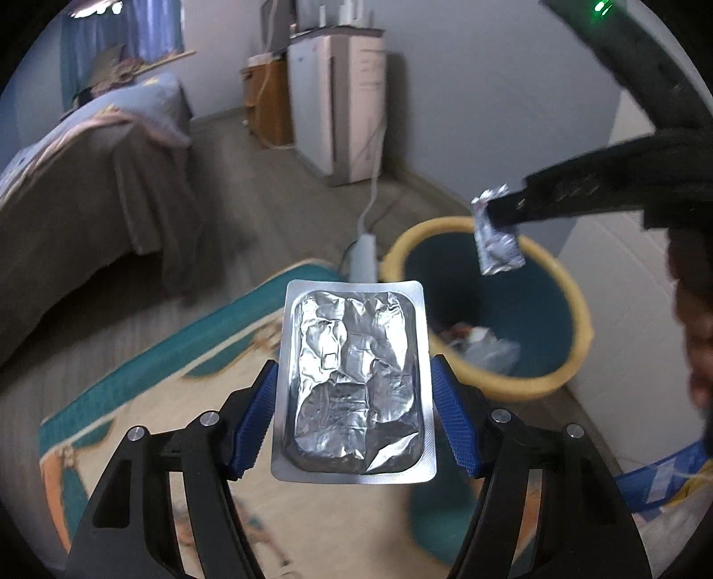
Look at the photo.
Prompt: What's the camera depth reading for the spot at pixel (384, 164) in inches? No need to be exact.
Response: 41 inches

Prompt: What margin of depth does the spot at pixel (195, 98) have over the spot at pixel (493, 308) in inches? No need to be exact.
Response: 59 inches

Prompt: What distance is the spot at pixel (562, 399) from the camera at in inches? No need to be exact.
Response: 17 inches

